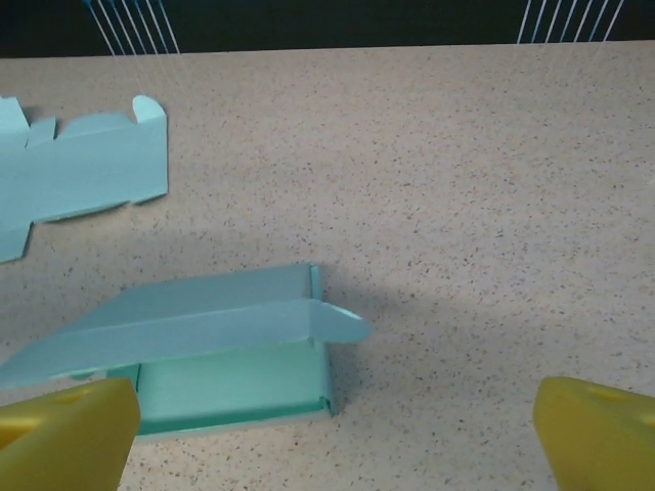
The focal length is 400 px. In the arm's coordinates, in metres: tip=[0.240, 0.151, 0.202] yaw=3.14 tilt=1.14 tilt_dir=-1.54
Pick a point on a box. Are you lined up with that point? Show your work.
Box: pixel (205, 327)
Going straight down, the gripper lands: below the image
Gap right in the image ~ -0.067 m
Gap up in the image ~ 0.059 m
Image right, in the arm's axes = (cos(yaw), sin(yaw)) = (cos(3.14), sin(3.14)) = (-1.000, 0.002)
Image up, in the arm's axes = (-sin(yaw), cos(yaw)) = (-0.002, -1.000)
Move = gap right * image right + gap up * image up = -0.067 * (-1.000, 0.002) + 0.059 * (-0.002, -1.000) = (0.067, -0.059) m
Target = tip + move = (0.240, 0.151) + (0.067, -0.059) = (0.307, 0.092) m
Distance to move = sqrt(0.067**2 + (-0.059)**2) = 0.089 m
Lined up (within 0.02 m)? 0.089 >= 0.02, so no
